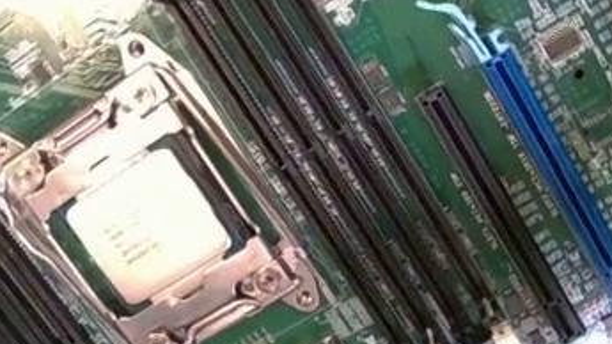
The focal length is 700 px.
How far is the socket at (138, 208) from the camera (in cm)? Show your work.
True size ≈ 8.4 cm
Opposite edges: (72, 112), (223, 331)
Size in the image = sqrt((223 - 72)^2 + (331 - 112)^2) = 266 px
Distance = focal length * true size / size in the image = 700 * 8.4 / 266 = 22.1 cm
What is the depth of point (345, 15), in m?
0.203
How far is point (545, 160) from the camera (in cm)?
20.0
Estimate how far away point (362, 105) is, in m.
0.206
